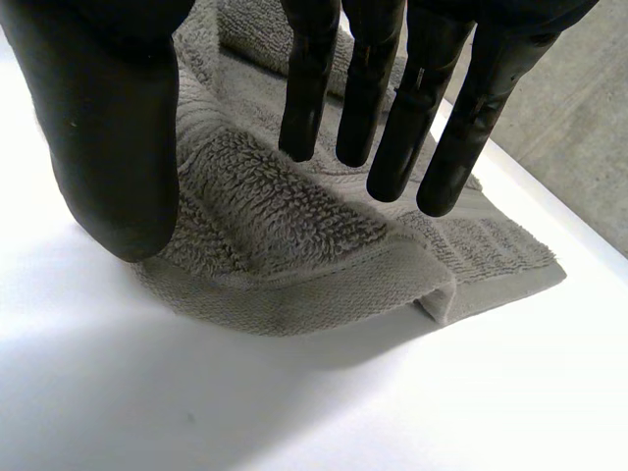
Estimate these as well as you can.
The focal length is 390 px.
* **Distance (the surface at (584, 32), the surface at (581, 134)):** 15 cm
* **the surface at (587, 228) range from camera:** 57 cm
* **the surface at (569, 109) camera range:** 60 cm
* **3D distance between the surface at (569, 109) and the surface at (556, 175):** 10 cm
